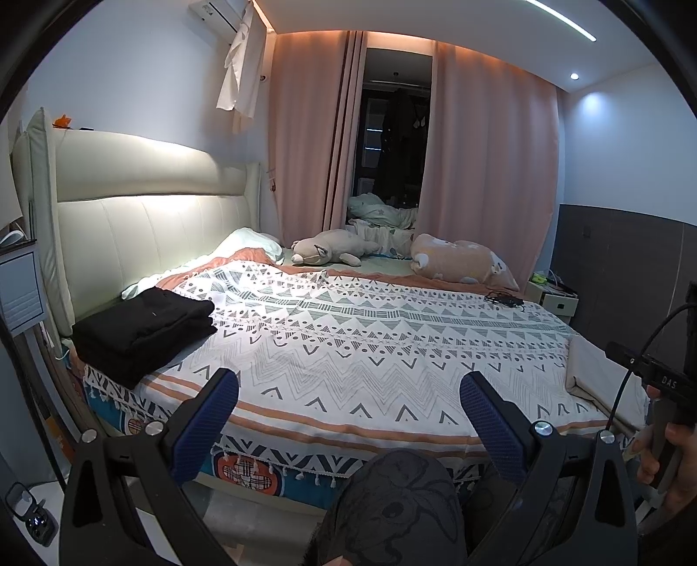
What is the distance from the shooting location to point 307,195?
72.09 inches

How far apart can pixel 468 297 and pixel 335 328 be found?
2.247 feet

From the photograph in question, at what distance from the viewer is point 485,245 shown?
1817mm

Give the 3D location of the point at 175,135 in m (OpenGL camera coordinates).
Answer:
(-0.840, 0.790, -0.942)

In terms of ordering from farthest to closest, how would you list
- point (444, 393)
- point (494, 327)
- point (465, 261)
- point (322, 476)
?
point (465, 261)
point (494, 327)
point (444, 393)
point (322, 476)

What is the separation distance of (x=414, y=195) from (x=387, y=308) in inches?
63.86

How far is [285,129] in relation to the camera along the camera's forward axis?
1672 mm

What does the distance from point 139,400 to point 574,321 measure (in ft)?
8.015

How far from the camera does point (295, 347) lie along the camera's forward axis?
60.6cm

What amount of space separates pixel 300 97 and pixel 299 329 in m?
1.823

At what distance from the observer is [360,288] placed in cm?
107.5

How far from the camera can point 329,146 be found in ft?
5.554

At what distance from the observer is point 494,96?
142.9 centimetres

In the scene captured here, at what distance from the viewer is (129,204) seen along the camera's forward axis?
700mm

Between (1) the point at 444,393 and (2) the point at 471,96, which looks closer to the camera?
(1) the point at 444,393

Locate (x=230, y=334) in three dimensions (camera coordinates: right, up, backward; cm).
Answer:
(-29.1, -9.8, -62.4)

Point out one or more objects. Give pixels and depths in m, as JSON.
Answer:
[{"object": "patterned bedspread", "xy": [370, 348], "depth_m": 0.644}, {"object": "headboard", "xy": [130, 217], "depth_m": 0.716}, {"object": "folded black garment", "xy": [143, 326], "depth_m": 0.445}, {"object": "pink curtains", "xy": [488, 174], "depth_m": 1.667}]

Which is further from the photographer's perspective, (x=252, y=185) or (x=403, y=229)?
(x=403, y=229)
